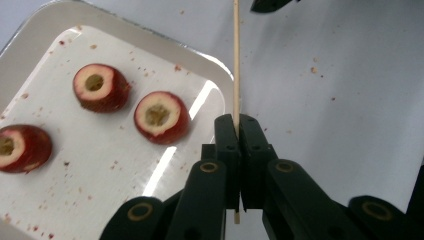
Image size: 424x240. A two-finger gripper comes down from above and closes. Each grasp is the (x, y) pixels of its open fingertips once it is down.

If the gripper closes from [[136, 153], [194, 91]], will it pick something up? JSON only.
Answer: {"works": true}

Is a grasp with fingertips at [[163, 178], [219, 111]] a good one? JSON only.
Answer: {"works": false, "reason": "slips"}

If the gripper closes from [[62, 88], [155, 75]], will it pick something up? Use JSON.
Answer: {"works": true}

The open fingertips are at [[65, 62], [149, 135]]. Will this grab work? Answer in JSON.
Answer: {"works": false, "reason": "blocked"}

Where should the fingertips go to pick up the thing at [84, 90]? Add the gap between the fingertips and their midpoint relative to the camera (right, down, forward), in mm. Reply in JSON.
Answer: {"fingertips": [[82, 127], [134, 61]], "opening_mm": 53, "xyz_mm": [-66, -17, 139]}

